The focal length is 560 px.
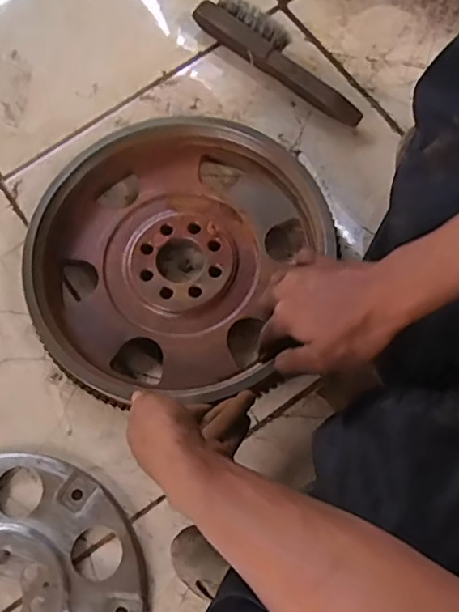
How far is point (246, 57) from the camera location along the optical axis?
69.9cm

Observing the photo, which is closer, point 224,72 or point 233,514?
point 233,514

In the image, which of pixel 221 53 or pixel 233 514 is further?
pixel 221 53

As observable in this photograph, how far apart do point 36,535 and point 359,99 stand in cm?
58.6

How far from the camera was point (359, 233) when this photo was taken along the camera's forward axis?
2.018 ft

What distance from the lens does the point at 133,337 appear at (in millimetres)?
573

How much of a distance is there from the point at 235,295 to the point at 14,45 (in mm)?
430

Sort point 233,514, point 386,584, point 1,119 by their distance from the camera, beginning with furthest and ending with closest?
point 1,119 → point 233,514 → point 386,584

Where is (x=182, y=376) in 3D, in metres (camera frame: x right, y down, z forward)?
(-0.047, 0.071, 0.557)

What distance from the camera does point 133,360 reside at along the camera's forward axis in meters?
0.578

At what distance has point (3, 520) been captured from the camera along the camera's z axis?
1.731 ft

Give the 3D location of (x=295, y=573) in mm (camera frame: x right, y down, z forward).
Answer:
(37, 147, 294)

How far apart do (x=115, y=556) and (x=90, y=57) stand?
0.583 meters

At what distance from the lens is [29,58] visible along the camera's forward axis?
72.0 cm

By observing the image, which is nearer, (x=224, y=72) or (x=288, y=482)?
(x=288, y=482)

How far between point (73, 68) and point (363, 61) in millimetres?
350

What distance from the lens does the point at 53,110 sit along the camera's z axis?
0.698 meters

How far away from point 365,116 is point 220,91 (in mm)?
173

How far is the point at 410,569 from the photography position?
0.920 feet

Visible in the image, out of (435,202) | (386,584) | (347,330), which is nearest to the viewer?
(386,584)

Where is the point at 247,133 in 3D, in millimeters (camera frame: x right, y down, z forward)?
(20, -181, 612)

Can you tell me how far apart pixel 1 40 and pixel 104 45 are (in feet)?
0.410

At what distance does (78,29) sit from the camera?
0.735 metres
